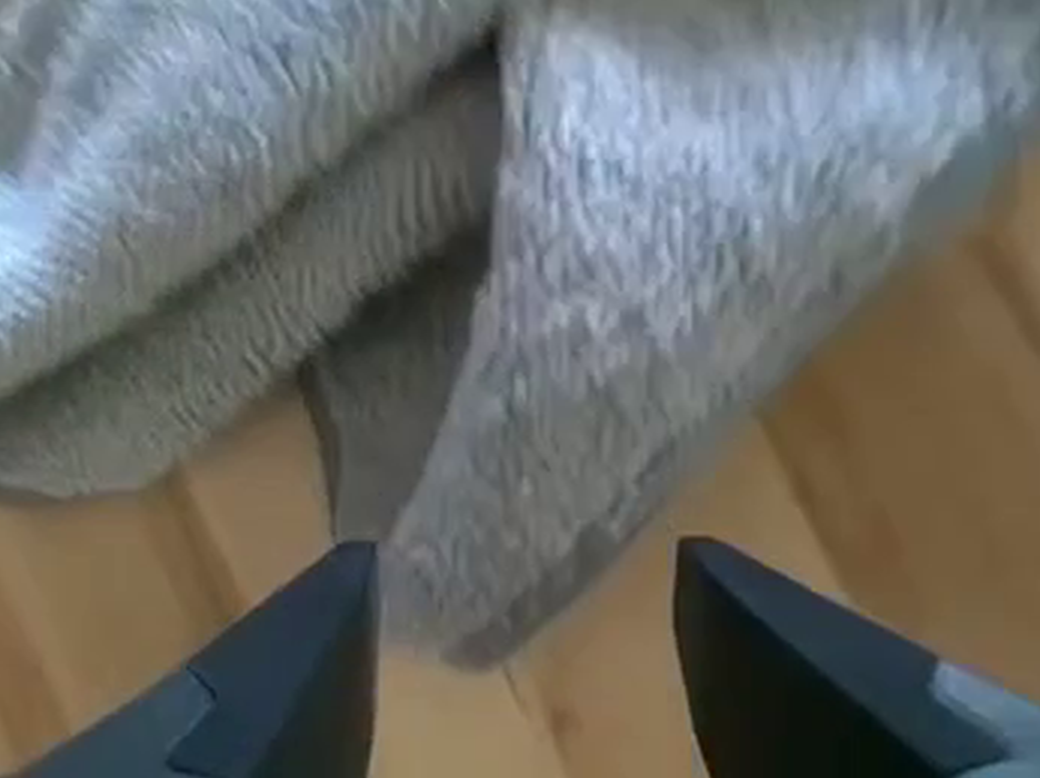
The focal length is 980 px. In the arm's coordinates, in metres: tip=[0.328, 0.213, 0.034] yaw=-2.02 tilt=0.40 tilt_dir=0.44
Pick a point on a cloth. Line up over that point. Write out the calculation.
Cloth: pixel (217, 220)
Where the gripper would land: (574, 541)
Offset right in the picture ≈ -0.048 m
Offset up in the picture ≈ 0.041 m
Picture right, in the arm's axes = (cos(yaw), sin(yaw)) = (cos(-2.02), sin(-2.02)) = (-0.434, -0.901)
Picture up, in the arm's axes = (-sin(yaw), cos(yaw)) = (0.901, -0.434)
Move = offset right × picture right + offset up × picture up = -0.048 × (-0.434, -0.901) + 0.041 × (0.901, -0.434) = (0.058, 0.025) m
Goal = tip + move = (0.328, 0.213) + (0.058, 0.025) = (0.386, 0.238) m
Length of the move = √(0.058² + 0.025²) = 0.063 m
Lined up before the move (within 0.02 m)? 0.063 ≥ 0.02, so no
